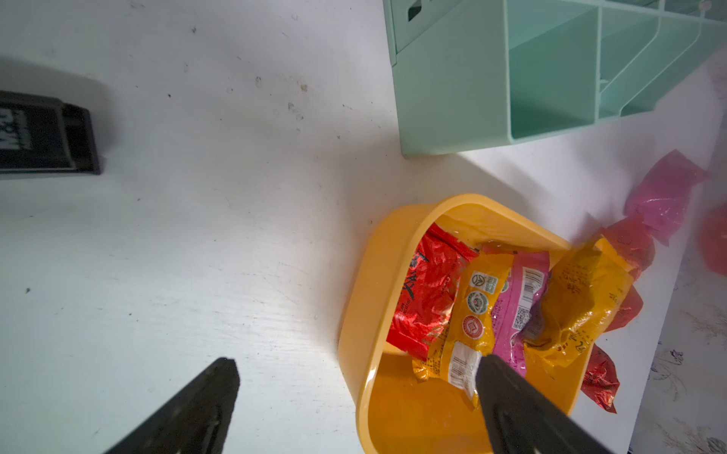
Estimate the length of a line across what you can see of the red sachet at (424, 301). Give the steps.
Real size ≈ 8.5 cm
Edge pixels: (403, 350), (454, 236)
Apparent size = √((454 − 403)² + (350 − 236)²) = 125 px
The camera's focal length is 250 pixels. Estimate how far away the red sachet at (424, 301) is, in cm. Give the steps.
Distance = focal length × real size / apparent size = 250 × 8.5 / 125 = 17.0 cm
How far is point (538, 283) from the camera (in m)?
0.206
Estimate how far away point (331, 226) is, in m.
0.180
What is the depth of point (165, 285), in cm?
14.3
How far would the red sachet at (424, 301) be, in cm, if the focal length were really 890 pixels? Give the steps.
Distance = focal length × real size / apparent size = 890 × 8.5 / 125 = 60.5 cm
